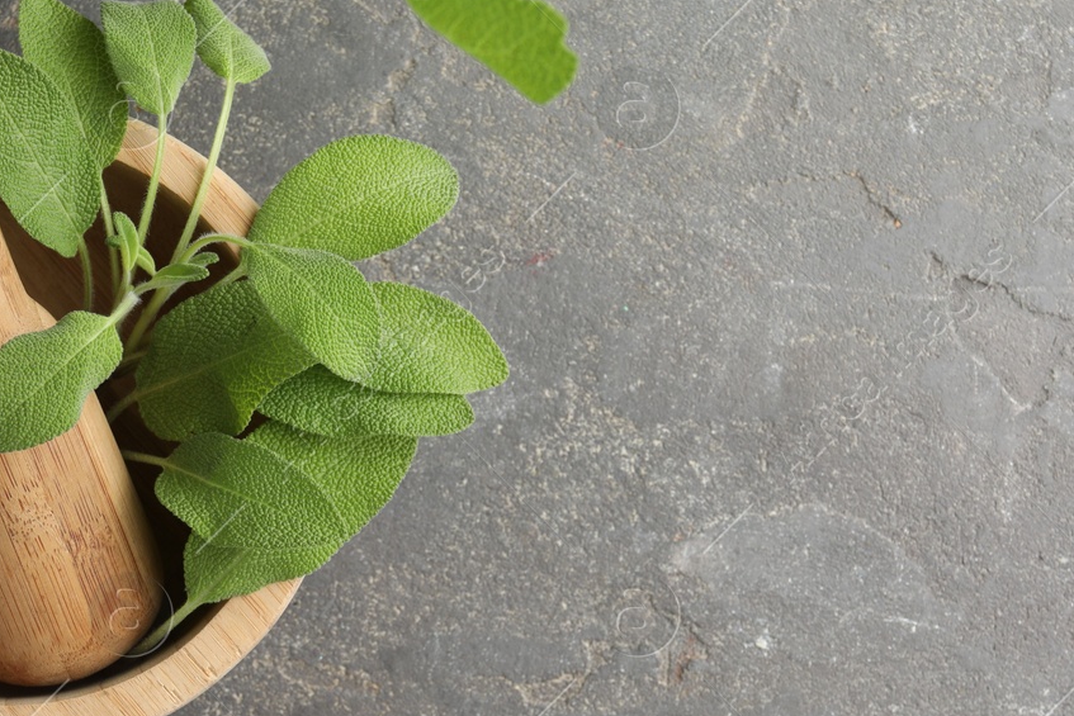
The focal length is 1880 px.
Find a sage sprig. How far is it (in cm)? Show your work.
Location: (251, 337)
Edge pixels: (19, 3), (367, 520)
Size in the image = √((367 − 19)² + (520 − 3)²) = 623 px
Actual size ≈ 11.8 cm
Distance from the camera = focal length × actual size ÷ size in the image = 1880 × 11.8 ÷ 623 = 35.6 cm
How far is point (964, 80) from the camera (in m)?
0.467
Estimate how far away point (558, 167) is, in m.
0.457
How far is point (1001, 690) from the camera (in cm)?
46.8
